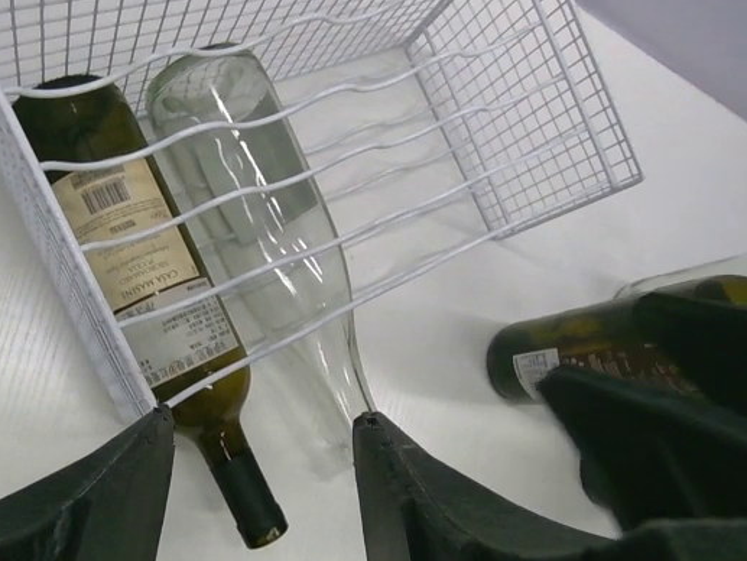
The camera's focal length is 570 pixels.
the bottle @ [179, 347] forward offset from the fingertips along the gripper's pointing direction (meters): 0.121
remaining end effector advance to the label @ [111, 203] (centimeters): 17.8
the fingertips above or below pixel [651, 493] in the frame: above
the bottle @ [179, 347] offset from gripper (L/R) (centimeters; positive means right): -5.5
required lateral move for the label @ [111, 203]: left
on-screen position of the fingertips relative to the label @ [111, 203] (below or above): below
